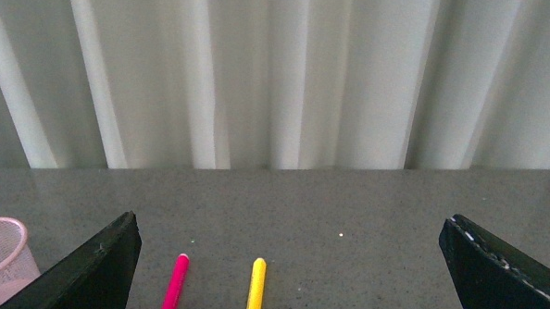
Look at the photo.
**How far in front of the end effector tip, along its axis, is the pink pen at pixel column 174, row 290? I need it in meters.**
0.197 m forward.

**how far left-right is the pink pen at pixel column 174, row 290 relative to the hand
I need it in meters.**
0.098 m left, approximately.

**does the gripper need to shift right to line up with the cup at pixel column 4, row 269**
no

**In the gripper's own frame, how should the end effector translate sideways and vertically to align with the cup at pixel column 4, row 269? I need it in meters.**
It's 0.225 m left and 0.184 m down in the gripper's frame.

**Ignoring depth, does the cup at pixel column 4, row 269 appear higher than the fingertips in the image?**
No.

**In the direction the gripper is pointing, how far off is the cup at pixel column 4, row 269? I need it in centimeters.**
Estimated 14.2 cm.

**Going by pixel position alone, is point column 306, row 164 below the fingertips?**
No.

